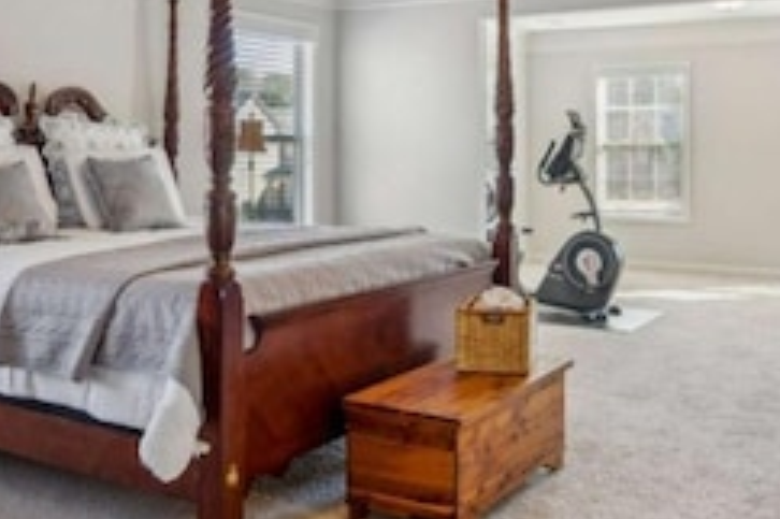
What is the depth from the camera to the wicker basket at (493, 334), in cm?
352.0
